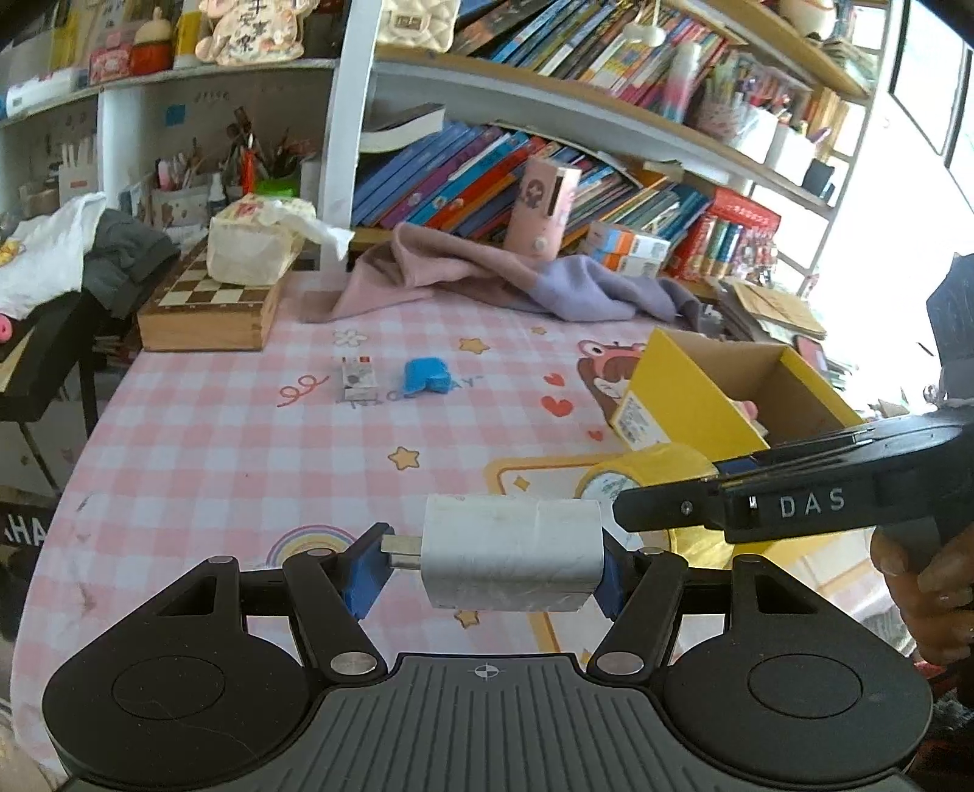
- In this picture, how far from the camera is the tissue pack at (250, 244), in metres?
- 0.398 metres or so.
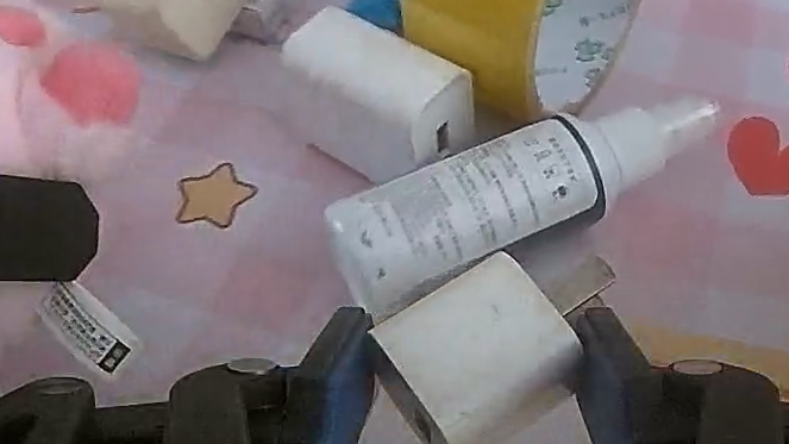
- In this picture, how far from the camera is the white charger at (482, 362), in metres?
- 0.124 metres or so.
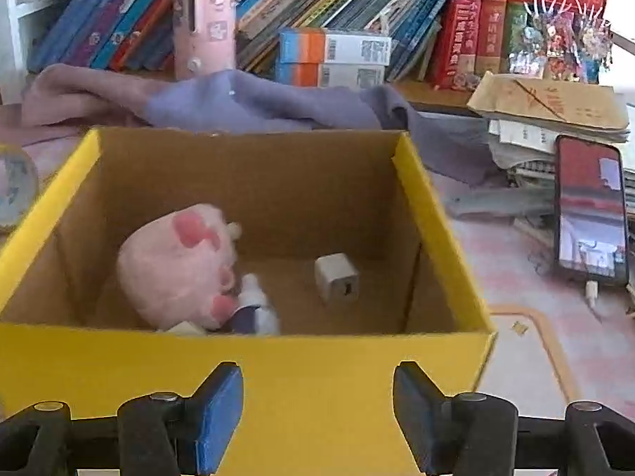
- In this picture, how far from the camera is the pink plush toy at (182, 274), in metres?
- 0.327 metres or so.
